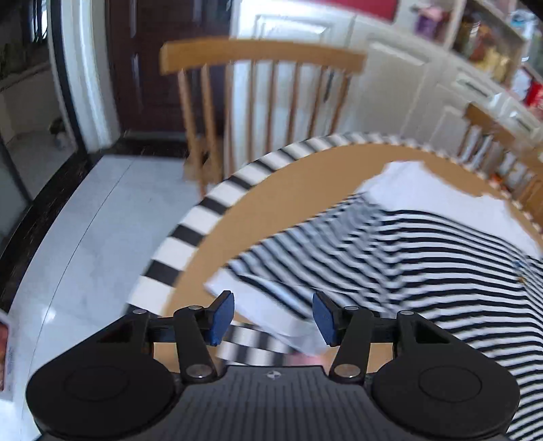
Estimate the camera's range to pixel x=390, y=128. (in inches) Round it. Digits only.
41
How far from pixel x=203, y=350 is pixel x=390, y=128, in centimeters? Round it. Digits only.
124
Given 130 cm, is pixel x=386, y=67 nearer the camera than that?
yes
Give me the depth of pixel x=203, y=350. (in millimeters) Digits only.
68
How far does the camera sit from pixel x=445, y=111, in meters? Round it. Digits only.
0.90
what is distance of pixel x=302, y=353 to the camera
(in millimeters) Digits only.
172
